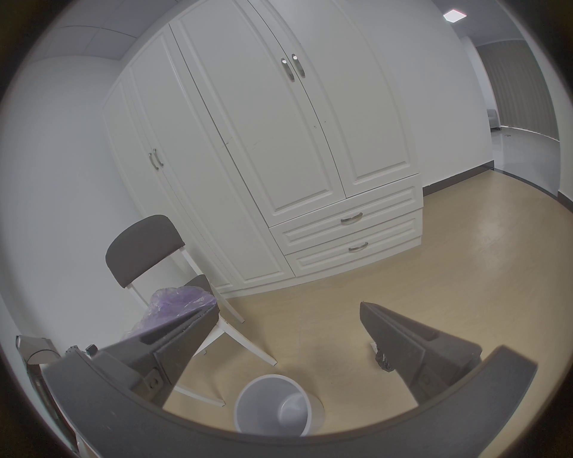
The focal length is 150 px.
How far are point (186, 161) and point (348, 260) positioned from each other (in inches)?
39.51

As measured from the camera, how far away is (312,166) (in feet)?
2.05

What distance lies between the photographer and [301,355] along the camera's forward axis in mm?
566

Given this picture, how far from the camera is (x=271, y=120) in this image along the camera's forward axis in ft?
1.79

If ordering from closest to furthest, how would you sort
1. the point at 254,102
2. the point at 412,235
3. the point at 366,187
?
the point at 254,102
the point at 366,187
the point at 412,235

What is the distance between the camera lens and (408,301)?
21.58 inches

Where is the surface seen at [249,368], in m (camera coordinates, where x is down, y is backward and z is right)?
(0.670, -0.575, -0.180)

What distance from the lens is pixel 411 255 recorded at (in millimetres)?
741

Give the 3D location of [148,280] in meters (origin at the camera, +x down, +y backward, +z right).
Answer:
(0.374, -0.873, -1.020)

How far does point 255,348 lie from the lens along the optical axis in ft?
1.63

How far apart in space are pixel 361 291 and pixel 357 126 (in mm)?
771

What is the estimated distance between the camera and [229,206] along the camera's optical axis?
0.74 meters

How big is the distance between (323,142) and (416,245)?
31.29 inches

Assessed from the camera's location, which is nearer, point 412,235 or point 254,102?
point 254,102

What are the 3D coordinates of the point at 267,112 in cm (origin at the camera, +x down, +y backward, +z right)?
(-47.0, -52.9, -7.6)

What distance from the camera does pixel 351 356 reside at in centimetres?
48.0

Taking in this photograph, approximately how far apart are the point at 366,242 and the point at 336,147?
49.9 centimetres

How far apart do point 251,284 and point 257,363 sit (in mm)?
493

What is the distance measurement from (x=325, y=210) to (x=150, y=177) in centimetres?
98.3

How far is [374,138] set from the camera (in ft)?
1.77

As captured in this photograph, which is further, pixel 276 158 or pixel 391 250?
pixel 391 250

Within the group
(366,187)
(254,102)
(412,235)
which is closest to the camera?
(254,102)

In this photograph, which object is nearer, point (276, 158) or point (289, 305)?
point (276, 158)
